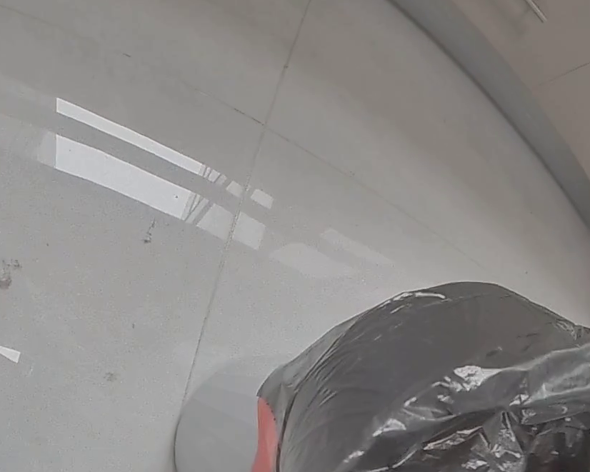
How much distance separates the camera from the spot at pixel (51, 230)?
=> 11.8in.
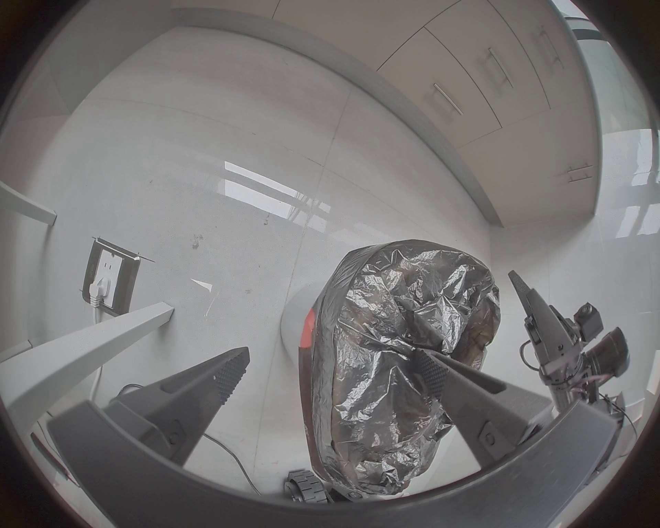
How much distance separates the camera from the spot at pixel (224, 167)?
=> 11.7in.
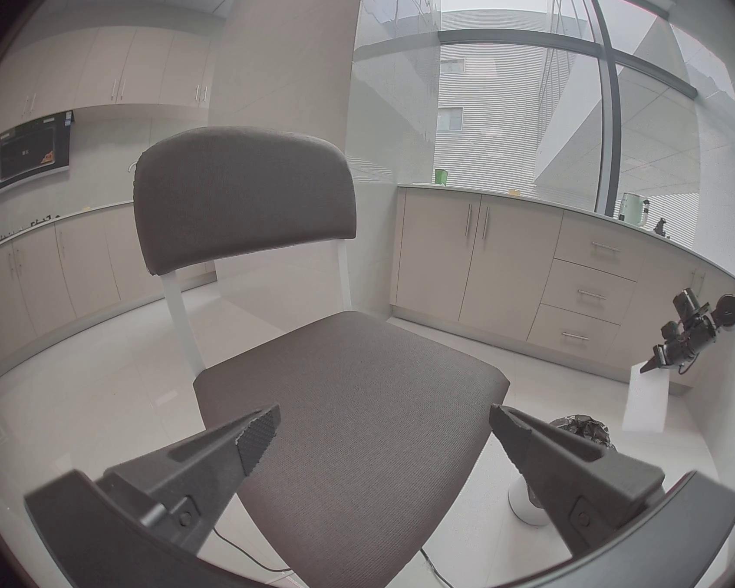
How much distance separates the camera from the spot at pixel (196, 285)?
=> 69.3in.
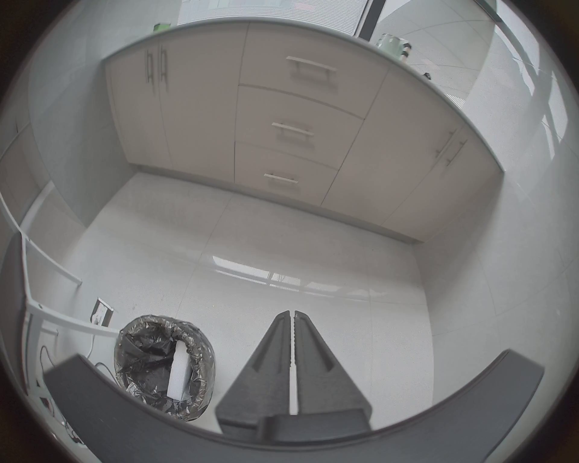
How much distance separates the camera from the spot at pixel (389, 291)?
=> 28.2in.
